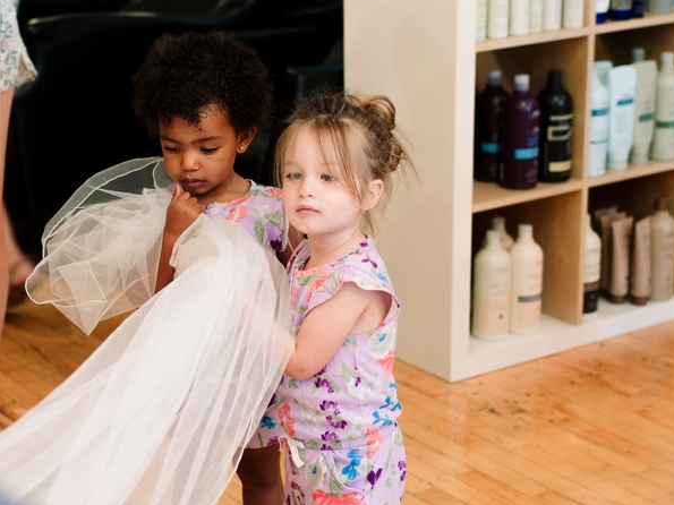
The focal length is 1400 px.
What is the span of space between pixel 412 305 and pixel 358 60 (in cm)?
56

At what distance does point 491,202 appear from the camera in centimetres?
308

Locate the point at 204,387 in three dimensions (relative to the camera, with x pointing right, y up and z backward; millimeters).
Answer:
(-138, -141, -1449)

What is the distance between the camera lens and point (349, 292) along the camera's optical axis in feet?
5.64

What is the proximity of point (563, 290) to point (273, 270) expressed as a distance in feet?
5.73

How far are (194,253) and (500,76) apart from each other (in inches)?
65.7

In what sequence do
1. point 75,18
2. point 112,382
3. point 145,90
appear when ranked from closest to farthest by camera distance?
point 112,382 → point 145,90 → point 75,18

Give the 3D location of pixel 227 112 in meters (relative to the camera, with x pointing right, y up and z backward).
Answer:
(-0.15, 0.20, -1.97)

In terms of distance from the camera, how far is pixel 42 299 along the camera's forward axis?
201cm

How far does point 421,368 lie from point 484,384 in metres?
0.16

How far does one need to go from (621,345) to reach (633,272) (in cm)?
23

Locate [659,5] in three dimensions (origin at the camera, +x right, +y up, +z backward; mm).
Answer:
(733, 564, -3302)

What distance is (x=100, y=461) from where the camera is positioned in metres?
1.19

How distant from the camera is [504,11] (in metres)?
3.01

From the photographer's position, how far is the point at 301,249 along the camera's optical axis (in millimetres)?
1831

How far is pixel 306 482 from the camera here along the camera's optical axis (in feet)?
5.88

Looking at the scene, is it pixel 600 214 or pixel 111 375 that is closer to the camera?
pixel 111 375

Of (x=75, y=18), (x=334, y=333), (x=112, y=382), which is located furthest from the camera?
(x=75, y=18)

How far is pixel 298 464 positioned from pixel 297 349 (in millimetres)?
188

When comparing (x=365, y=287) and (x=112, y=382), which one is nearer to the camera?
(x=112, y=382)

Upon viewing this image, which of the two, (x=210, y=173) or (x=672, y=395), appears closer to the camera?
(x=210, y=173)

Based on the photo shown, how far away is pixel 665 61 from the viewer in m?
3.35

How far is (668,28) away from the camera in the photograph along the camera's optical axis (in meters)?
3.40
